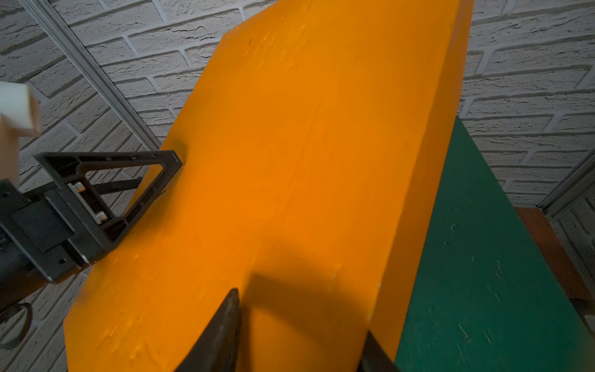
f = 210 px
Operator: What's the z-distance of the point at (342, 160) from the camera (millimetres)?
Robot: 89
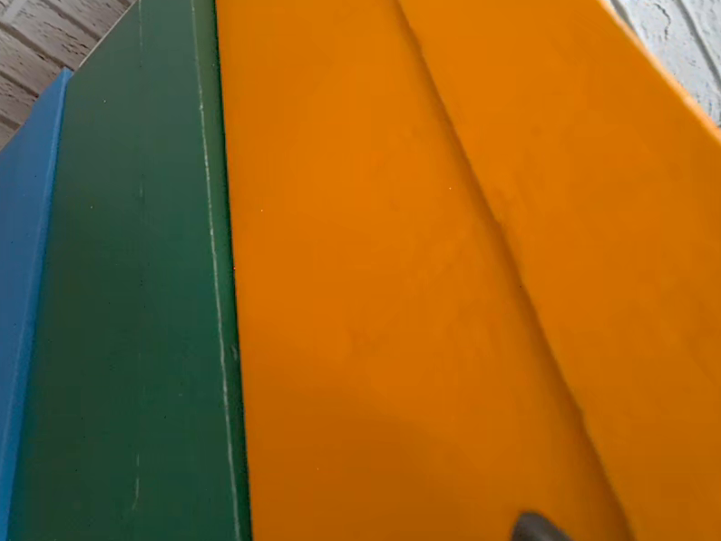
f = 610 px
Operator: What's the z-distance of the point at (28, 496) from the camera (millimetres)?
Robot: 208
